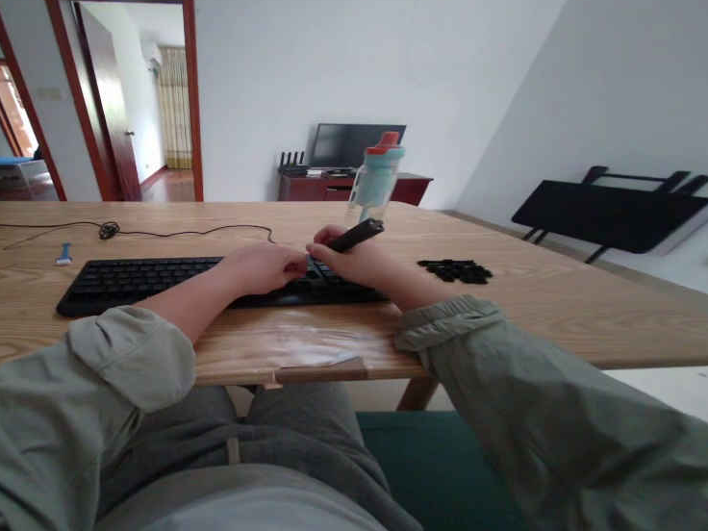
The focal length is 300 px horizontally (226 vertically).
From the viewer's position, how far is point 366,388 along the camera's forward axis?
0.886 m

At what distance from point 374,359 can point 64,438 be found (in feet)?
0.873

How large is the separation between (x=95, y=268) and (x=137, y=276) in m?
0.070

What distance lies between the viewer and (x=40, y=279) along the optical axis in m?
0.291

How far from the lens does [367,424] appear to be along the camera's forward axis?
658mm

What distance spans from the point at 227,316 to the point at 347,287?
0.567 ft

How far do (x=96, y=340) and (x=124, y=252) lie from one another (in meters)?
0.343

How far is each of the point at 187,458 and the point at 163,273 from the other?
1.045 ft

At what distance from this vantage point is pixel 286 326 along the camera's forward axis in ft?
1.083

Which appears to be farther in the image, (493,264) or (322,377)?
(493,264)

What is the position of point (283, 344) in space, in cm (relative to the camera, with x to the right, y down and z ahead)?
(-6.8, 10.7, 29.9)

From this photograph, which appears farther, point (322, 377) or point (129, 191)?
point (129, 191)

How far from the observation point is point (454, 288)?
504 mm

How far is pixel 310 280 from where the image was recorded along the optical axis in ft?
1.363

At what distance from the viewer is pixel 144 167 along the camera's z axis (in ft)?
11.993

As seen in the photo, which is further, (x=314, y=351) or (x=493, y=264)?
(x=493, y=264)

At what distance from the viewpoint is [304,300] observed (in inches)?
15.38

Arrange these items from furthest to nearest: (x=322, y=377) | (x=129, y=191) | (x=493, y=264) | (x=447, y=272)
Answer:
1. (x=129, y=191)
2. (x=493, y=264)
3. (x=447, y=272)
4. (x=322, y=377)

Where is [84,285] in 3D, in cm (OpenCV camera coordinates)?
(-32.4, 3.3, 28.2)

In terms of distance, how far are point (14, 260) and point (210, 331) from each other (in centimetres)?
38.4

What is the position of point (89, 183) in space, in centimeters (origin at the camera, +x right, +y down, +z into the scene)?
(-213.3, -95.0, 193.6)

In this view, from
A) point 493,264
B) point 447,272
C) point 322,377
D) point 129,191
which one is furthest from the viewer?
point 129,191

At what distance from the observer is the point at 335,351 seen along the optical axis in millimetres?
310
